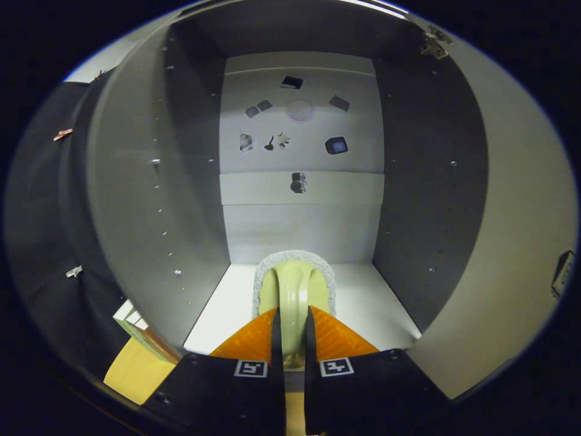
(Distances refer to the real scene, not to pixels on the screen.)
The point at (168, 120) and the point at (212, 272) are 30.1 cm apart.
The range from the camera to the point at (443, 240) is 19.9 cm.
From where the picture was taken, the point at (206, 243) is about 32.7 cm away.
The point at (212, 272) has a depth from the camera of 34.0 cm.
The actual distance between the point at (181, 95) and the point at (206, 243) is close to 28.4 cm.
The point at (181, 95) sits 19.9 cm from the camera.
